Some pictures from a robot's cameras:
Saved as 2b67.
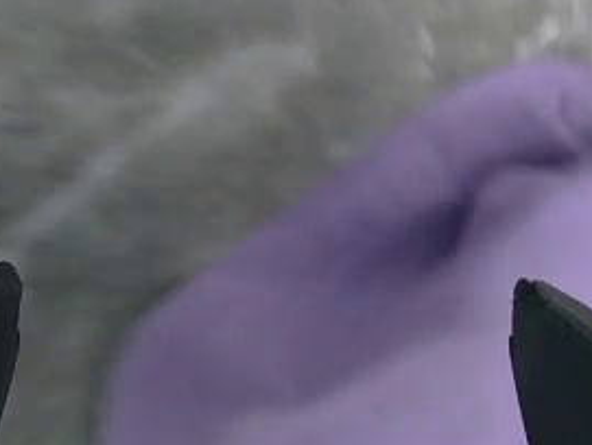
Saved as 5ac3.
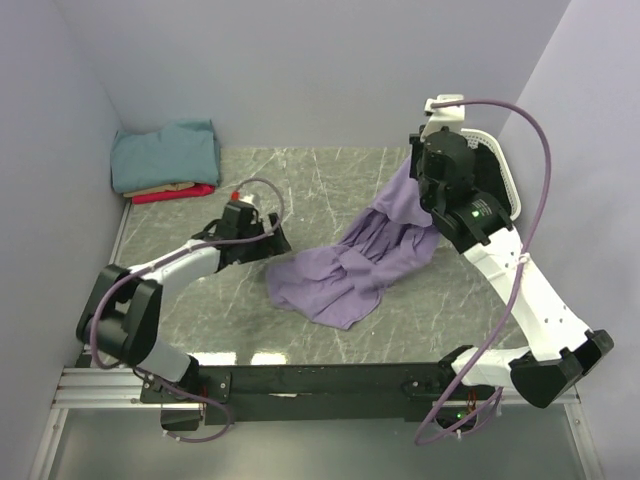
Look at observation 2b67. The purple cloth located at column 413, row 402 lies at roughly 0.213m from the camera.
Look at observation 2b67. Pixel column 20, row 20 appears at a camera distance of 0.174m.
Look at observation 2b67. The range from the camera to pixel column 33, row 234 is 0.187m.
